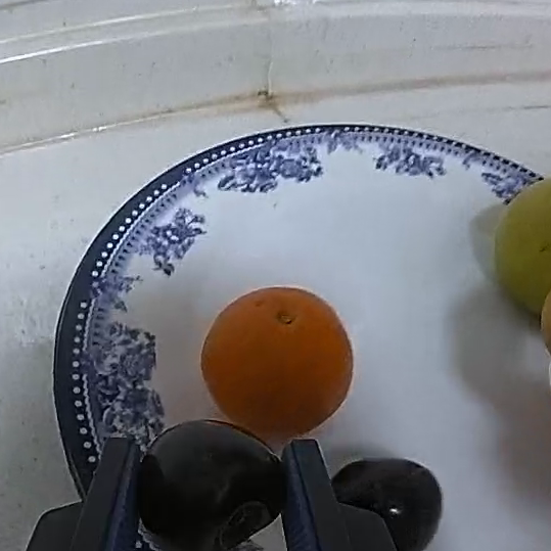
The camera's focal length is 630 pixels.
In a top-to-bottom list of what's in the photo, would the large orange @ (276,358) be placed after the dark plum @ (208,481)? No.
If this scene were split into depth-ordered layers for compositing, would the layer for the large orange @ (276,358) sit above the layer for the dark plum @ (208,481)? No.
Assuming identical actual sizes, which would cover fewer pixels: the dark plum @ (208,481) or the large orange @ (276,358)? The large orange.
